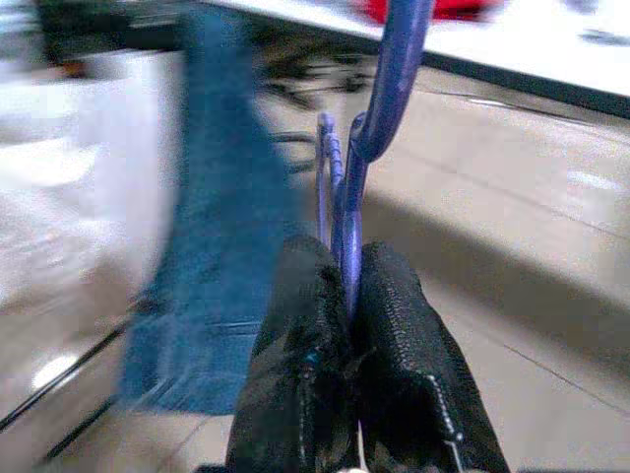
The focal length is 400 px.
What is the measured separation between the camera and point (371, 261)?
0.078 metres

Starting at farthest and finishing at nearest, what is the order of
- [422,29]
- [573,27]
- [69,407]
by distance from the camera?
1. [69,407]
2. [573,27]
3. [422,29]

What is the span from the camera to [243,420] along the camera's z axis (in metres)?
0.059

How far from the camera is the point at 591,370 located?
2.685 feet

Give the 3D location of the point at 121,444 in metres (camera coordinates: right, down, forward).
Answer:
(-0.383, 0.419, 0.788)

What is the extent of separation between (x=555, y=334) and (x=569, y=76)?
0.709m

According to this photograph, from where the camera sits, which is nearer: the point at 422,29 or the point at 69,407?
the point at 422,29

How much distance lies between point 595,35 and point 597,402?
2.335ft

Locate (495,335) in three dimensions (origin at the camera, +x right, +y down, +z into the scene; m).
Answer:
(0.393, 0.222, 0.865)

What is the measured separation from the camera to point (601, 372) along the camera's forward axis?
0.815 metres

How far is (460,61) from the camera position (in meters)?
0.375

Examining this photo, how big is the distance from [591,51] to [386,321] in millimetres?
424

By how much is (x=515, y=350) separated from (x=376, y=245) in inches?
35.47

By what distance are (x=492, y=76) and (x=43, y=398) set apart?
1.001 m

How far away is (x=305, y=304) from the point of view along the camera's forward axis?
6.6cm

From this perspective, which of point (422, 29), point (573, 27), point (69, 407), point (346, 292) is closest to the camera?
point (422, 29)

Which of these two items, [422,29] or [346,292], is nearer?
[422,29]

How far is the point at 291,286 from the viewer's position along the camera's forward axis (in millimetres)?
71

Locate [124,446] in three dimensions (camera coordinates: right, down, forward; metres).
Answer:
(-0.376, 0.421, 0.787)

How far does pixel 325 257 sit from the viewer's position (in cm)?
7.7

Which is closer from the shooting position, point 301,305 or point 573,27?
point 301,305

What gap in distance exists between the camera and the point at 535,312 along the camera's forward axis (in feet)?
2.938

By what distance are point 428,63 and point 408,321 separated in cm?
39.3
